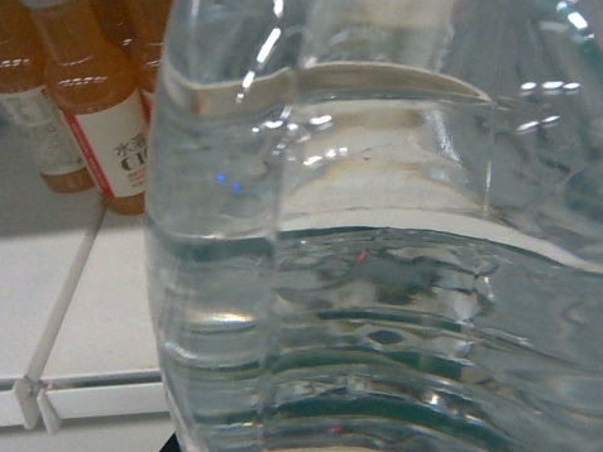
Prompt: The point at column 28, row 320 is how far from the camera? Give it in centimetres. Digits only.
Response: 38.2

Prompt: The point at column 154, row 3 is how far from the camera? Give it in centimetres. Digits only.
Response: 30.8

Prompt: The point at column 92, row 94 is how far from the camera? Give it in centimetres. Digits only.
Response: 37.6

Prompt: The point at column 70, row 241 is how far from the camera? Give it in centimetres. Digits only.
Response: 43.8

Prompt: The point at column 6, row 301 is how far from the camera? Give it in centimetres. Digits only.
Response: 39.9

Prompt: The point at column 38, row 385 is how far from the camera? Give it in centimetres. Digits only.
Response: 34.1

